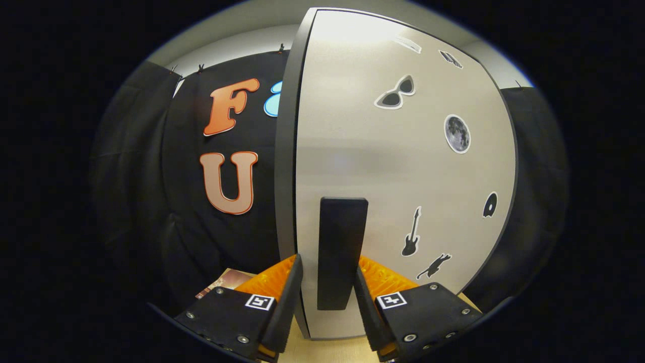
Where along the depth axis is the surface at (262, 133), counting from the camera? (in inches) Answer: 22.1
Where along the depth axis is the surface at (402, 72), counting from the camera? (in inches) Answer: 4.3
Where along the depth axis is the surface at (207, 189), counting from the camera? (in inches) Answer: 23.5
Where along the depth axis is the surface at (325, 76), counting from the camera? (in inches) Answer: 4.4
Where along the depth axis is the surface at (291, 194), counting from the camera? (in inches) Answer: 5.3
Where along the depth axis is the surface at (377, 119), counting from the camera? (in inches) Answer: 4.7
